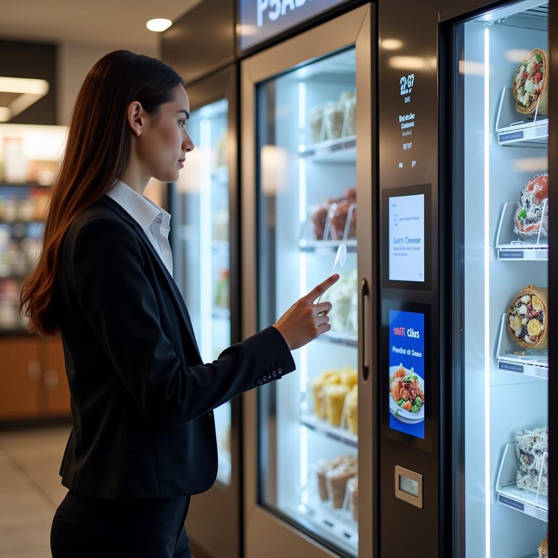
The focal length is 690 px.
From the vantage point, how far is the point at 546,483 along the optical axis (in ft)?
5.73

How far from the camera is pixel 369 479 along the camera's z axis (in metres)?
2.09

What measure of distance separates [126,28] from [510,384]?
16.6 ft

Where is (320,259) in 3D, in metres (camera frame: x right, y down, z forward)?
(0.18, -0.08, 2.96)

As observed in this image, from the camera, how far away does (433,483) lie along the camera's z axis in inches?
71.9

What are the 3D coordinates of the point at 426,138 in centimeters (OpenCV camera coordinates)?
(39, -37, 182)

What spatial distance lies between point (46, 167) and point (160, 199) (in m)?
3.25

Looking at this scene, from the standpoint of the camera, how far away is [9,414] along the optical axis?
20.0 ft

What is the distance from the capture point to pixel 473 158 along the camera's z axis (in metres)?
1.78

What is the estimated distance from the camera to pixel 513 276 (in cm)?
188

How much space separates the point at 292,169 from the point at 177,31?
114 cm

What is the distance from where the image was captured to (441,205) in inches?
70.4

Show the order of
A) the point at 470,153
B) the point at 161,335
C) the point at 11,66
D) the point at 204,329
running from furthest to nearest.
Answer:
the point at 11,66
the point at 204,329
the point at 470,153
the point at 161,335

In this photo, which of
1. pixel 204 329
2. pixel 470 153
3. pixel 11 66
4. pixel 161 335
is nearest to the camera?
pixel 161 335

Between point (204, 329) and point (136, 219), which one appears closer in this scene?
point (136, 219)

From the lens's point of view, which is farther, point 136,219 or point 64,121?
point 64,121

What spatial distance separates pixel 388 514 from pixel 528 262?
834 mm

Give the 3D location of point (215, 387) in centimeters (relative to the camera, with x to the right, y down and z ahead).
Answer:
(-12, 21, 132)

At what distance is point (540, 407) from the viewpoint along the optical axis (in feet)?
6.33

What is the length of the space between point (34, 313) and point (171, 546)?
0.57 m

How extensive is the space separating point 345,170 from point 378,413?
1.29 m

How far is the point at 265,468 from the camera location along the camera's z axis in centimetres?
283

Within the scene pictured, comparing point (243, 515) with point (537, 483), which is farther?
point (243, 515)
